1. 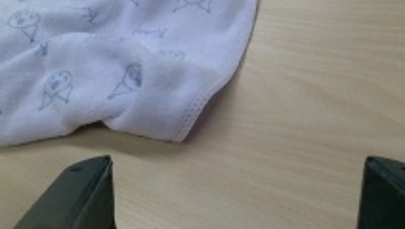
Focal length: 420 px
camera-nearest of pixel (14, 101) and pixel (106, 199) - pixel (106, 199)
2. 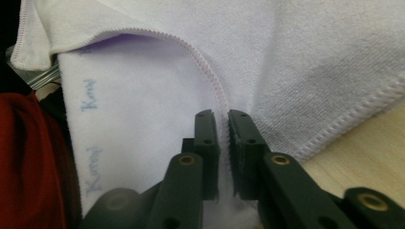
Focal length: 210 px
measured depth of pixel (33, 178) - 7.2 inches
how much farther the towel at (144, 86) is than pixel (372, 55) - 2.1 inches
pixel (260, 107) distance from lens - 4.4 inches
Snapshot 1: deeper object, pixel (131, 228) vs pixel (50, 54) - pixel (50, 54)
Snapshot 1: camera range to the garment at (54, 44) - 10.4 inches
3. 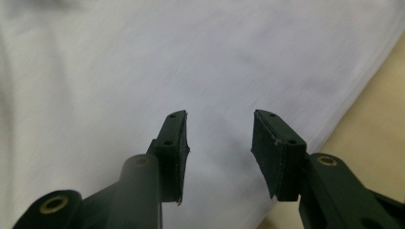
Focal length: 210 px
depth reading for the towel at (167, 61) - 8.2 inches
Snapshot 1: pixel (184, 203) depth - 7.5 inches
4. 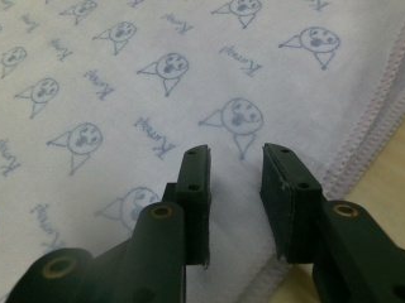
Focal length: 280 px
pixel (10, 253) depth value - 4.8 inches
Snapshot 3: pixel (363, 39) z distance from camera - 7.0 inches
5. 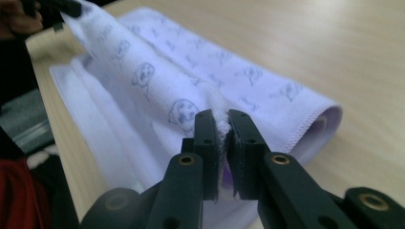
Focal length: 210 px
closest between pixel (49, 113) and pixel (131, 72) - pixel (131, 72)
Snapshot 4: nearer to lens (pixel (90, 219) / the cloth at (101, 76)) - pixel (90, 219)
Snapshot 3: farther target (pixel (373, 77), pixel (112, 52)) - pixel (112, 52)
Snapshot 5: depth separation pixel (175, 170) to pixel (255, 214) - 4.3 inches
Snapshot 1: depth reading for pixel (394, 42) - 9.0 inches
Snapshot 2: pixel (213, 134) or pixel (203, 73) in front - pixel (213, 134)
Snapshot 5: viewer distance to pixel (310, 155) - 7.6 inches
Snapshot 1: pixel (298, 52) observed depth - 9.6 inches
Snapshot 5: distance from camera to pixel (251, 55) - 12.3 inches
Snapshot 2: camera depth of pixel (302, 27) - 4.6 inches
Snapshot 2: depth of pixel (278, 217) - 2.4 inches
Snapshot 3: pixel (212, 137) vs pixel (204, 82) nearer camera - pixel (212, 137)
